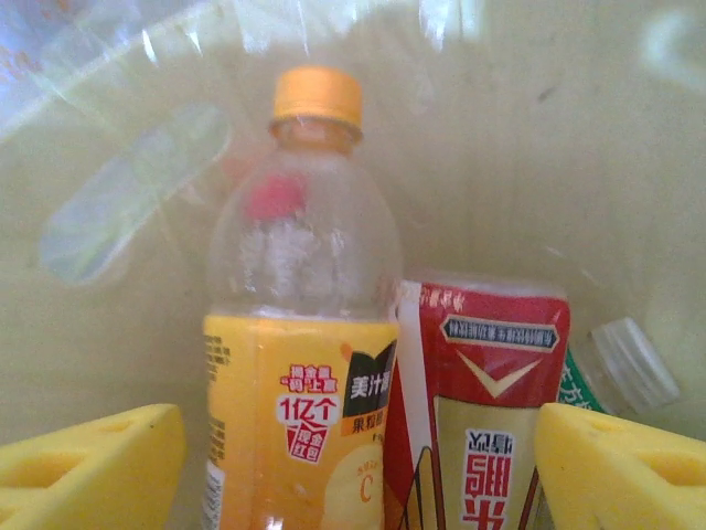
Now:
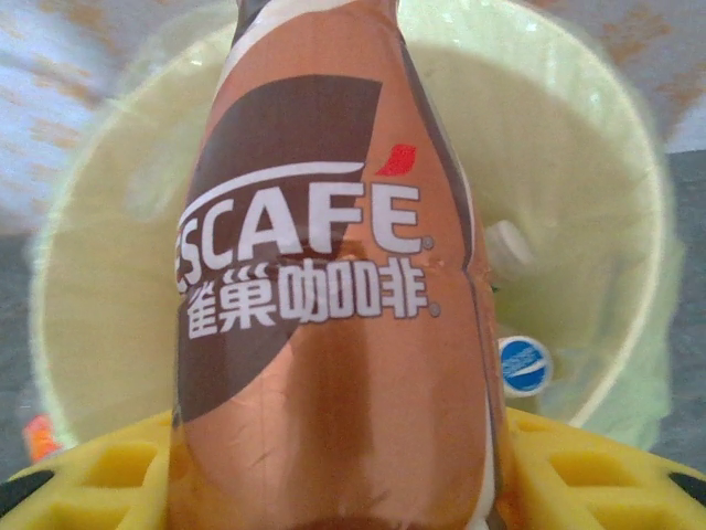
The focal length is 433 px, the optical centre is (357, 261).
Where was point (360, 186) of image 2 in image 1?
moved
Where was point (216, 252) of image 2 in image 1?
moved
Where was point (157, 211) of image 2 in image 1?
[99, 271]
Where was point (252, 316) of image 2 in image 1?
moved
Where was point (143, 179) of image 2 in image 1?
[80, 218]
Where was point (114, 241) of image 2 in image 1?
[1, 327]
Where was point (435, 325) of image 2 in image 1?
moved
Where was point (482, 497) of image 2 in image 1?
moved
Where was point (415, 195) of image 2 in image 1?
moved
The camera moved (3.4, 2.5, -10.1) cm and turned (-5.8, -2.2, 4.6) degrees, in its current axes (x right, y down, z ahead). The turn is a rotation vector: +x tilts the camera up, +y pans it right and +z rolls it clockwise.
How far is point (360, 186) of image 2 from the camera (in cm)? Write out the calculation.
Match in image 1: it moved, so can't triangulate
Depth by eye ~ 6.5 cm
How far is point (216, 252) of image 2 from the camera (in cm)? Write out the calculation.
Match in image 1: it moved, so can't triangulate
Depth by eye ~ 6.5 cm
